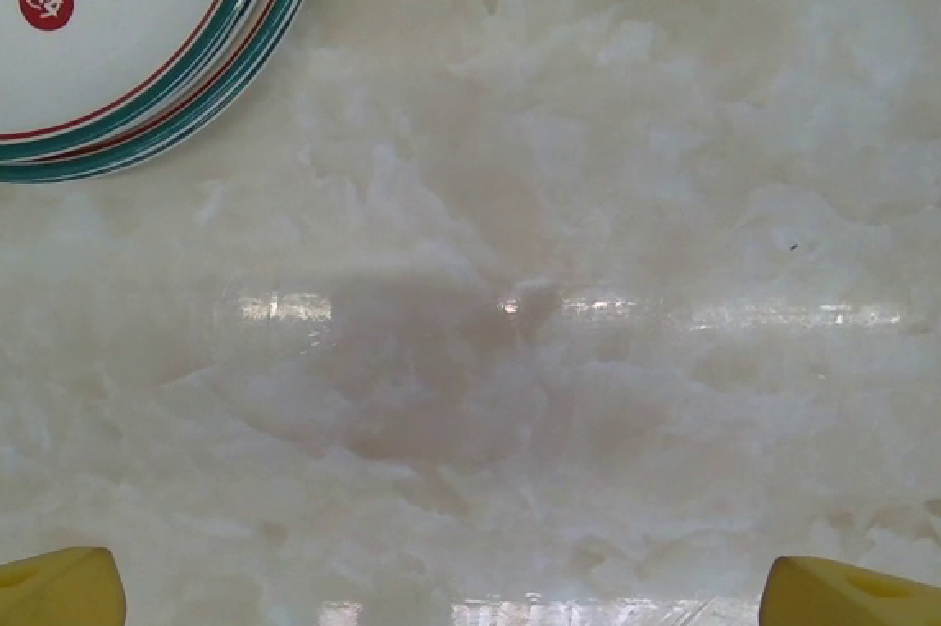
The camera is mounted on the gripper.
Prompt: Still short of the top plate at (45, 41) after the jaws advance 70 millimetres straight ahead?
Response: yes

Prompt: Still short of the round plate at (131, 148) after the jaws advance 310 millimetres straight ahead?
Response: no

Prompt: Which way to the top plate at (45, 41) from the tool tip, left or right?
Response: left

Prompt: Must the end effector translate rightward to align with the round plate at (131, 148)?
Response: no

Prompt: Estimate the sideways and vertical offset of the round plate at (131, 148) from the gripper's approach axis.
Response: 95 millimetres left, 41 millimetres up

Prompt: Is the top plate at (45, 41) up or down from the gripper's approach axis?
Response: up

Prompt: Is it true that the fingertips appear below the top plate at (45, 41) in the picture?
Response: yes

